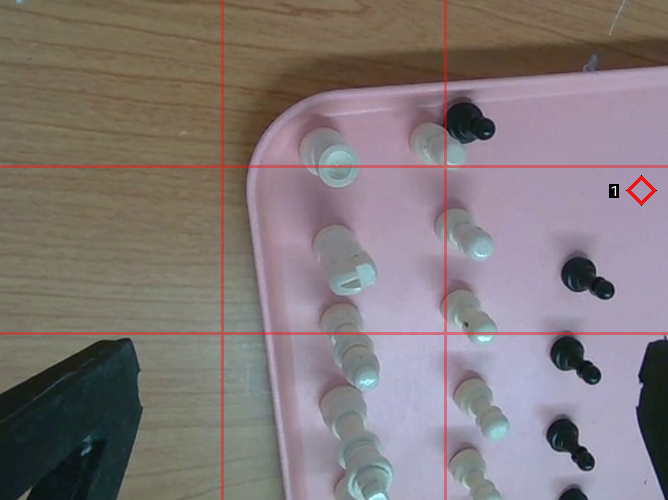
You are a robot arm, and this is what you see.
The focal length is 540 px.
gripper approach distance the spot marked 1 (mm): 147
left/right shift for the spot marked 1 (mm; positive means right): +113
